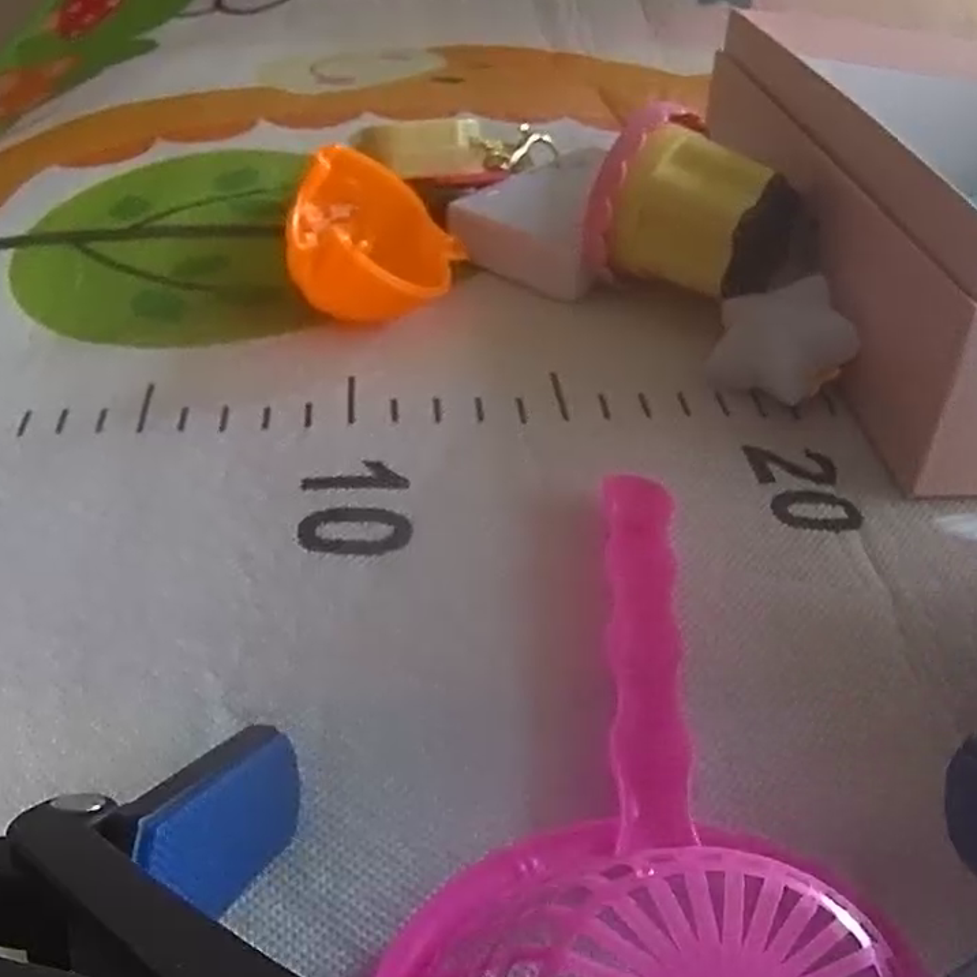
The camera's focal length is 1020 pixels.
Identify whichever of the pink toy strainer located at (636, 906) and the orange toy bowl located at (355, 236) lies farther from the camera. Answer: orange toy bowl
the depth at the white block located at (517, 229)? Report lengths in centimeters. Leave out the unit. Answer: 28
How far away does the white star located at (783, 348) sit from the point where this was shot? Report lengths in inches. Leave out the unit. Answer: 10
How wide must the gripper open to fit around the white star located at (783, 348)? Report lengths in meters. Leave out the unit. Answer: 0.04
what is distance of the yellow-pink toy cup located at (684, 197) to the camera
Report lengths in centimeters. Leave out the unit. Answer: 26
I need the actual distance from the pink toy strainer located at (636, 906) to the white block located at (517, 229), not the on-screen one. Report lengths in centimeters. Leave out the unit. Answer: 22
